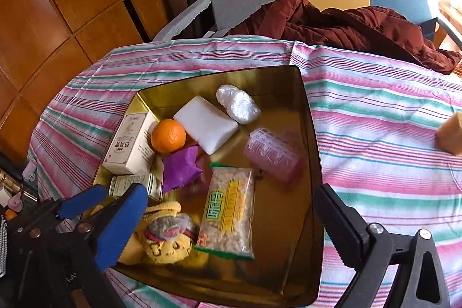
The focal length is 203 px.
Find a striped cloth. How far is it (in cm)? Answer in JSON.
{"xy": [378, 158], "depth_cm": 20.2}
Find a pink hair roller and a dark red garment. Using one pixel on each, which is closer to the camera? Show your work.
Pink hair roller: pixel (274, 155), depth ≈ 20.5 cm
Dark red garment: pixel (346, 27), depth ≈ 39.6 cm
Comparison: 20.5 < 39.6
Closer: pink hair roller
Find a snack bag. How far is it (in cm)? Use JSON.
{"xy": [227, 217], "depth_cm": 18.1}
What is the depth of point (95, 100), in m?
0.482
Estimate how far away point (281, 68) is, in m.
0.262
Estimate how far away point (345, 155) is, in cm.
21.7
